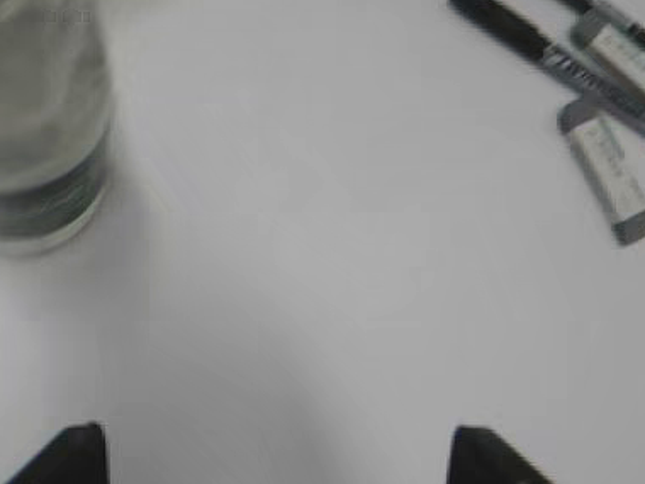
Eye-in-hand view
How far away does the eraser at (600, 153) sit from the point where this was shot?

35.6 cm

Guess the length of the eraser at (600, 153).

6.5 cm

